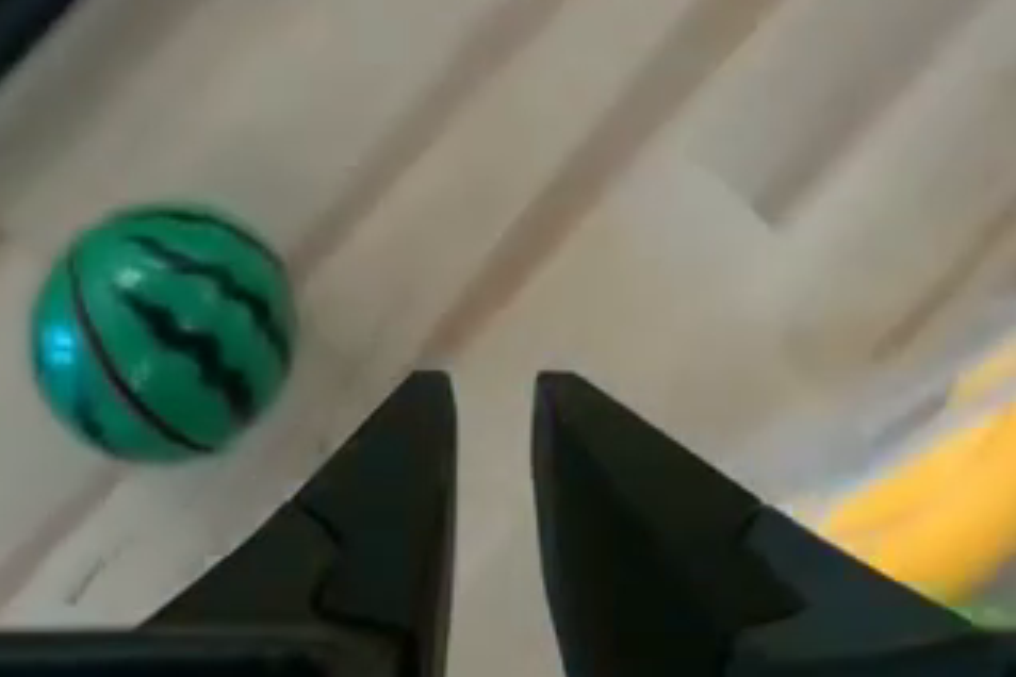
**Question:** To centre the yellow banana in the next shot, should the wrist yaw right or left?
**Answer:** right

**Question:** Would tapping the yellow banana from the right move it closer to the middle of the image?
**Answer:** yes

**Question:** Should a centred tool travel away from or towards the left side of the frame to grab the dark green striped melon ball?
**Answer:** towards

**Question:** Between the dark green striped melon ball and the image centre, which has the larger pixel x-coordinate, the centre or the object?
**Answer:** the centre

